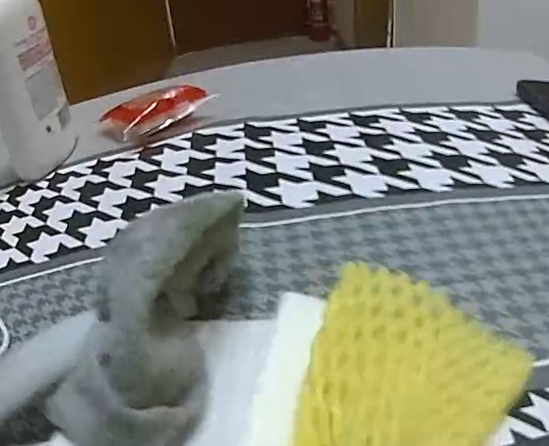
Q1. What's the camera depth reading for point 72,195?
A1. 11.8 inches

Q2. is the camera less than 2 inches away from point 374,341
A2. no

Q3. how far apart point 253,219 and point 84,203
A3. 4.7 inches

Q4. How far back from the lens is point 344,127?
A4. 12.4 inches

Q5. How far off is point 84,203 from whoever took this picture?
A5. 11.3 inches

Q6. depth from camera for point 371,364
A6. 5.0 inches

